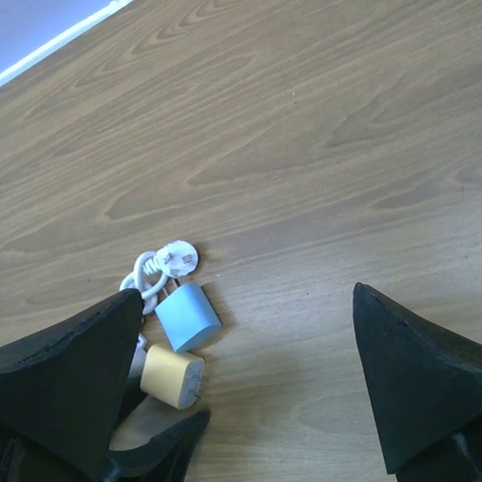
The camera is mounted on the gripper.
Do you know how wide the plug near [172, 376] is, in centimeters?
Best guess: 5.0 cm.
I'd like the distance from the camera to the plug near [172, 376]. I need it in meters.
Somewhere near 0.320 m.
